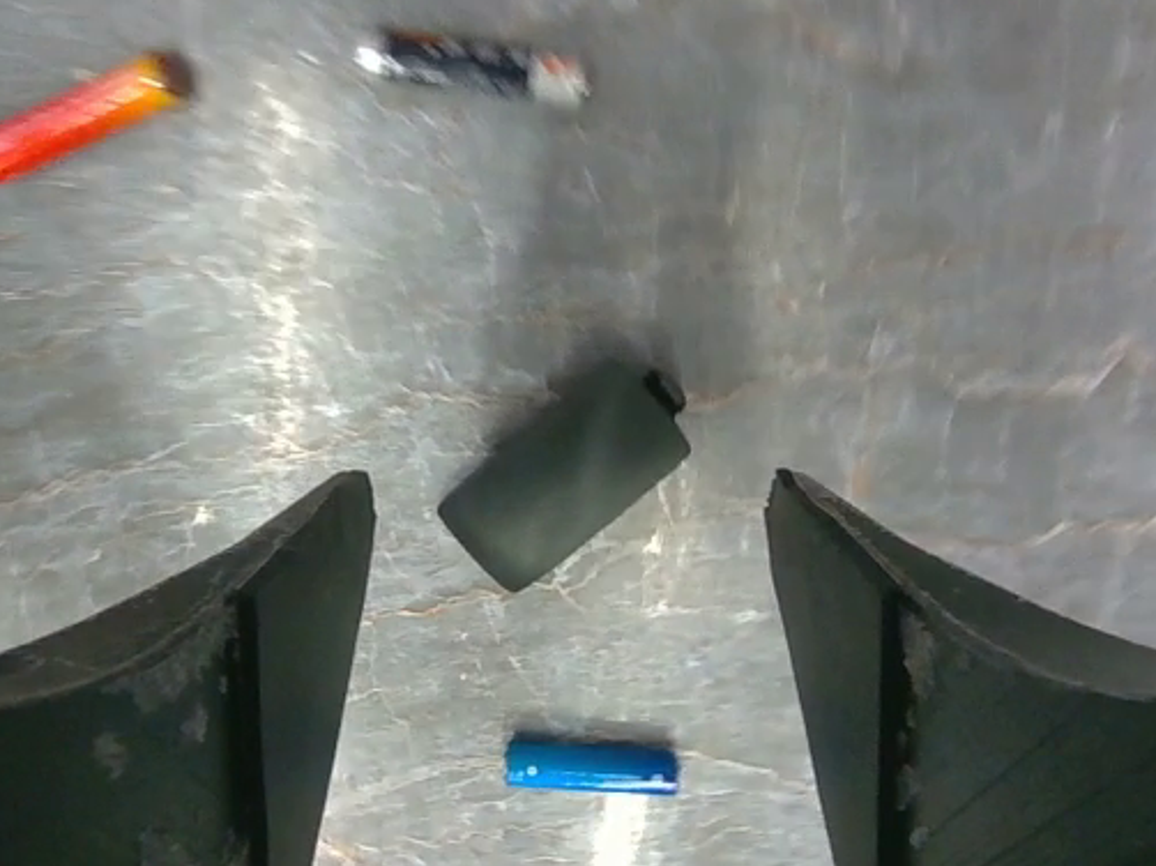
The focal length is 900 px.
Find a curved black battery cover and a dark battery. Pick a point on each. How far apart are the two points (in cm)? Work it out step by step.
Curved black battery cover: at (567, 473), depth ≈ 19.1 cm
Dark battery: at (489, 65), depth ≈ 16.9 cm
Gap in the image plane ≈ 8.0 cm
Depth gap = 19.1 - 16.9 = 2.2 cm
Total distance = √(gap in the image plane² + depth gap²) = √(8.0² + 2.2²) = 8.3 cm
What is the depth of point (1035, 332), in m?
0.195
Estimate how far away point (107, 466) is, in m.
0.203
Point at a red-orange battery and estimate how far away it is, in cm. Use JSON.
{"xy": [148, 86], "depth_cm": 16.9}
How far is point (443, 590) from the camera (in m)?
0.213
